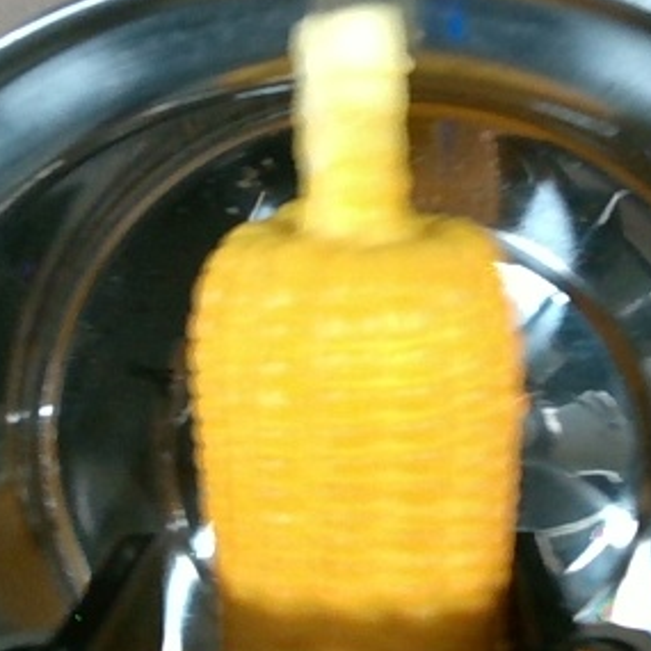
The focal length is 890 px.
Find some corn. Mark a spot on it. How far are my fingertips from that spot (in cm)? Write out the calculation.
Where the fingertips would meet: pixel (335, 565), depth ≈ 16.4 cm
Corn: pixel (355, 348), depth ≈ 13.1 cm
Ahead = object depth − fingertip depth = 13.1 − 16.4 = -3.3 cm
Right of the fingertips ≈ 0.5 cm
Down from the fingertips ≈ -4.4 cm
Distance = √(ahead² + right² + down²) = √((-3.3)² + 0.5² + (-4.4)²) = 5.5 cm
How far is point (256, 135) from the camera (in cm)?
18.4
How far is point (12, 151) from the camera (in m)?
0.154
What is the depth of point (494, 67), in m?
0.145
